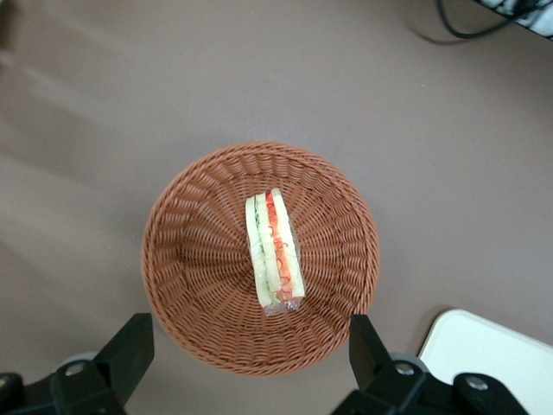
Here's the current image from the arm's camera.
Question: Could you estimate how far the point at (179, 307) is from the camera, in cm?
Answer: 43.4 cm

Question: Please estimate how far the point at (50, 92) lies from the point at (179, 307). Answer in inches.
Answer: 13.1 in

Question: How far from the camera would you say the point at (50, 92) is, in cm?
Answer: 44.3 cm

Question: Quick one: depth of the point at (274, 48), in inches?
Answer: 17.7 in

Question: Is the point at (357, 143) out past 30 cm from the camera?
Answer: yes

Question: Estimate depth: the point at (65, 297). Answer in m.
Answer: 0.460 m

